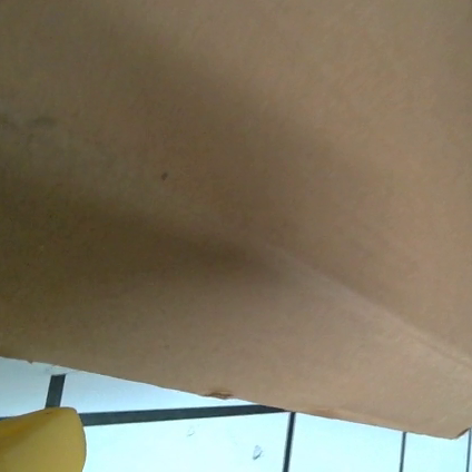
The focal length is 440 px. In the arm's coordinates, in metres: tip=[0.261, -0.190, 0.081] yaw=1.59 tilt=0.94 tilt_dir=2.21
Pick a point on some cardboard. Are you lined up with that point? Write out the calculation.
Cardboard: pixel (267, 203)
Where the gripper would land, going straight down: (172, 391)
Gap right in the picture ≈ 0.009 m
Gap up in the picture ≈ 0.052 m
Picture right, in the arm's axes = (cos(yaw), sin(yaw)) = (cos(1.59), sin(1.59)) = (-0.019, 1.000)
Picture up, in the arm's axes = (-sin(yaw), cos(yaw)) = (-1.000, -0.019)
Move = gap right × picture right + gap up × picture up = 0.009 × (-0.019, 1.000) + 0.052 × (-1.000, -0.019) = (-0.052, 0.008) m
Target = tip + move = (0.261, -0.190) + (-0.052, 0.008) = (0.209, -0.182) m
Distance to move = √((-0.052)² + 0.008²) = 0.053 m
Lined up (within 0.02 m)? 0.053 ≥ 0.02, so no
